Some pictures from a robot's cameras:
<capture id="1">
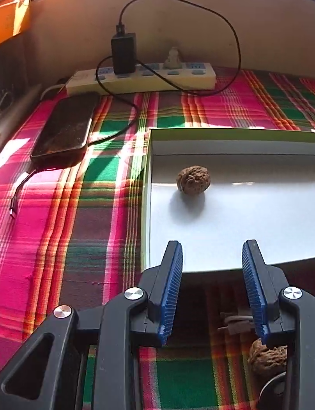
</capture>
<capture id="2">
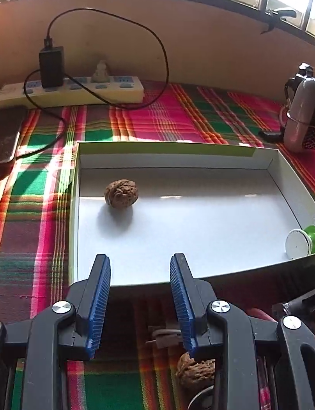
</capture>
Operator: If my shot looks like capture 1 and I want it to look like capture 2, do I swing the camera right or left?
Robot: right
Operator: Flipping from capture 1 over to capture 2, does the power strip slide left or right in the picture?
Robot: left
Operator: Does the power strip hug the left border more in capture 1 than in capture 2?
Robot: no
